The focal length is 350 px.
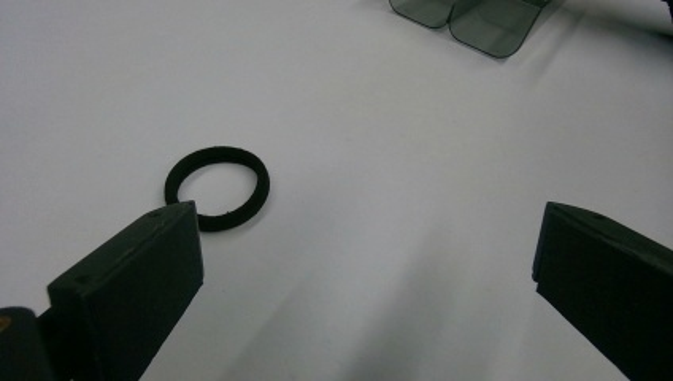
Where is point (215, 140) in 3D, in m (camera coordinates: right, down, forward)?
(-0.065, -0.027, 0.183)

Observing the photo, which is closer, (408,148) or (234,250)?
(234,250)

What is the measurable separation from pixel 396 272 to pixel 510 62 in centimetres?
22.5

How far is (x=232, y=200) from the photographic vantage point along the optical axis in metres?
0.159

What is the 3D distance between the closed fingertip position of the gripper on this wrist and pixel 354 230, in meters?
0.047

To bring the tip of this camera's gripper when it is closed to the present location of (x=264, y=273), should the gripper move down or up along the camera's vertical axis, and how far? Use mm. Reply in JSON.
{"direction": "down", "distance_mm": 26}

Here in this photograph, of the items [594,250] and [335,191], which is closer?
[594,250]

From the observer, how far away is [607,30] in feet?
1.138

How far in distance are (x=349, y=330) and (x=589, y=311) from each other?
3.16 inches

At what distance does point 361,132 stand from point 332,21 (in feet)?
0.446

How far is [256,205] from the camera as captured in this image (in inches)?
6.06

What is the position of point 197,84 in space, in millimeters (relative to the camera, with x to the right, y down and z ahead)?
(-86, -65, 212)

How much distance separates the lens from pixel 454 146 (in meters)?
0.205

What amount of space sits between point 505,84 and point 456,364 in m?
0.211

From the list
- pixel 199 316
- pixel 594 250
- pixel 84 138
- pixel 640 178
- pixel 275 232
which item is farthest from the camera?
pixel 640 178

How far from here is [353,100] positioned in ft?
0.723

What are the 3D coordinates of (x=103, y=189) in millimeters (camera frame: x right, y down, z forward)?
(-106, -1, 156)

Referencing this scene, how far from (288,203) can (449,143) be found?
10.6cm

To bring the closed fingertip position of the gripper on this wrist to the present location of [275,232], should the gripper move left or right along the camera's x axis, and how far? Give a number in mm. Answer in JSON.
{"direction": "left", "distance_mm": 37}

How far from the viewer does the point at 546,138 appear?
222 millimetres

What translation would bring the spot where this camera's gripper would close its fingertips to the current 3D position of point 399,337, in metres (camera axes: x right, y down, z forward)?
(0.014, 0.049, 0.018)

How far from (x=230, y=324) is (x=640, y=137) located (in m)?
0.286

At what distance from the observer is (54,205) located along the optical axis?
14.8cm

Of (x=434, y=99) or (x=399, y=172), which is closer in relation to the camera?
(x=399, y=172)

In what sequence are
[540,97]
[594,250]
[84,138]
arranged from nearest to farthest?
1. [594,250]
2. [84,138]
3. [540,97]

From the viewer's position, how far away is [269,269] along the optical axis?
0.142 metres

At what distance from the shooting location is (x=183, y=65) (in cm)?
22.2
